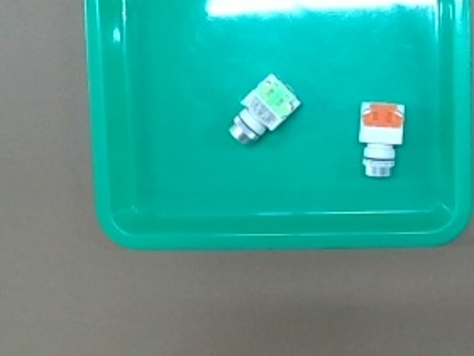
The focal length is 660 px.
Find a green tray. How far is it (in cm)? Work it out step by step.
Position in the image: (356, 21)
Opposite edges: (92, 105), (469, 88)
Size in the image = sqrt((469 - 92)^2 + (105 - 88)^2) = 377 px
Actual size ≈ 33.0 cm
Distance = focal length * actual size / size in the image = 660 * 33.0 / 377 = 57.8 cm
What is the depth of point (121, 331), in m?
0.625
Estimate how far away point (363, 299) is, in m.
0.605
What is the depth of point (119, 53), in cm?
59.3
